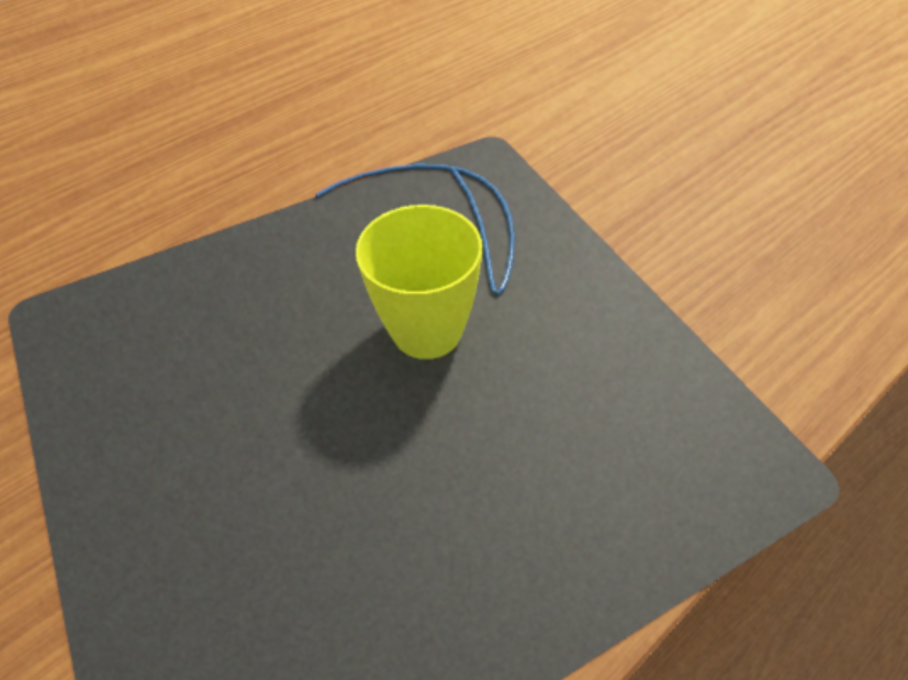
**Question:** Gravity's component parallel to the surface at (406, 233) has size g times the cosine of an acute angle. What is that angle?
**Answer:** About 6°

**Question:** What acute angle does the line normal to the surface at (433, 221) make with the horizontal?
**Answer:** About 4°

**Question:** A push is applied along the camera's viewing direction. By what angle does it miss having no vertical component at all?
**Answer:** About 52°

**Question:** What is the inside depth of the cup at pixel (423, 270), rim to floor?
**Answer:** About 69 millimetres

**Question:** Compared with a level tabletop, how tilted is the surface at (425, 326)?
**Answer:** About 81°

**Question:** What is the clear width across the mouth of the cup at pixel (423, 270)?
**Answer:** About 64 millimetres

